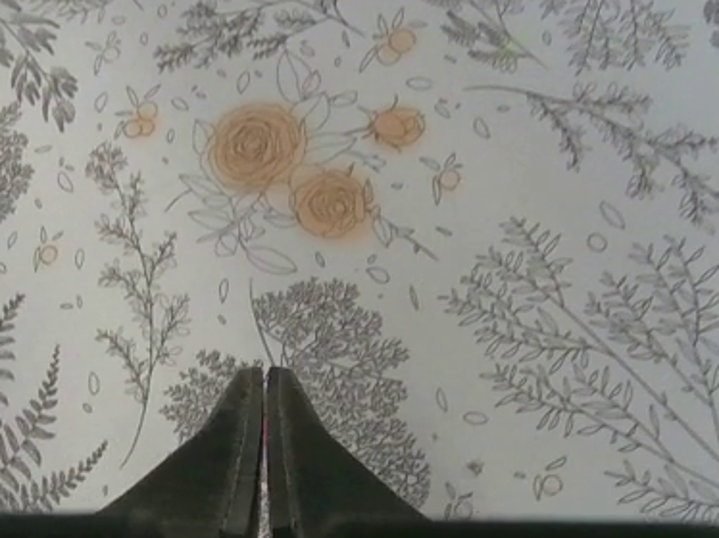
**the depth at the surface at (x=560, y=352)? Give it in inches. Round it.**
Approx. 10 in

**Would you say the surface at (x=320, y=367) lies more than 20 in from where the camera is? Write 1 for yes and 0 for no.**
0

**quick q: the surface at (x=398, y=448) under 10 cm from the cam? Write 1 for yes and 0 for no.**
0

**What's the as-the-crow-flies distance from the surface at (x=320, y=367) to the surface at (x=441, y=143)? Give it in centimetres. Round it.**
Approx. 9 cm

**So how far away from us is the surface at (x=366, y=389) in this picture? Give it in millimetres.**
Approx. 257 mm

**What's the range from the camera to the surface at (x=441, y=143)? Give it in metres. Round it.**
Approx. 0.29 m

